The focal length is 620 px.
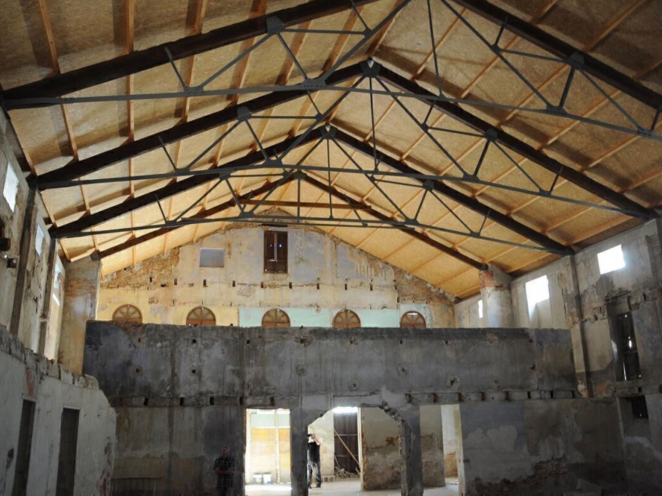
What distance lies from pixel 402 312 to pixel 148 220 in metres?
11.4

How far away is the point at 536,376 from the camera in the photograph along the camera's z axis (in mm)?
18766

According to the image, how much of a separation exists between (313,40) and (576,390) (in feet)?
42.5

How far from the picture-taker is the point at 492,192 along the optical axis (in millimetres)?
19812

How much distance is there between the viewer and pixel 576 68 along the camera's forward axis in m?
13.6

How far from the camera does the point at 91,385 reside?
11898 mm

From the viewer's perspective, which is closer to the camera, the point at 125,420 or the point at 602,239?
the point at 125,420

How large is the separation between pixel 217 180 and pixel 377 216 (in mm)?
6974

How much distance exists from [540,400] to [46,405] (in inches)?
564

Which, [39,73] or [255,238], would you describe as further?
[255,238]

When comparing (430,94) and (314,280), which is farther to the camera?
(314,280)

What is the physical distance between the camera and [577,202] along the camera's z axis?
16.1 m

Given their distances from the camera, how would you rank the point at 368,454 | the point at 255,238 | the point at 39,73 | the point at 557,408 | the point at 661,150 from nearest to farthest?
the point at 39,73, the point at 661,150, the point at 557,408, the point at 368,454, the point at 255,238

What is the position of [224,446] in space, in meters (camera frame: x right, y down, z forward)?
(-2.72, 5.06, 15.75)

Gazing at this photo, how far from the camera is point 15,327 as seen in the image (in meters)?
13.6

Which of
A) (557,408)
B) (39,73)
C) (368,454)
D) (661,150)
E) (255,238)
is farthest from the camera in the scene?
(255,238)

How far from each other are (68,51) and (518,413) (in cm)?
1505

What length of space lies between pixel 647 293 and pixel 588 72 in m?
6.85

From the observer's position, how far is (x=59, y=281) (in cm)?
1894

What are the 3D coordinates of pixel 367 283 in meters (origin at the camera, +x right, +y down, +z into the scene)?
(1.55, 1.53, 26.39)

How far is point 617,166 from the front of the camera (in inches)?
643

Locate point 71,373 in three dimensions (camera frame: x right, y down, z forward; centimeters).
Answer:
(-438, 211, 1044)

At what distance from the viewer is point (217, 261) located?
25.4 meters
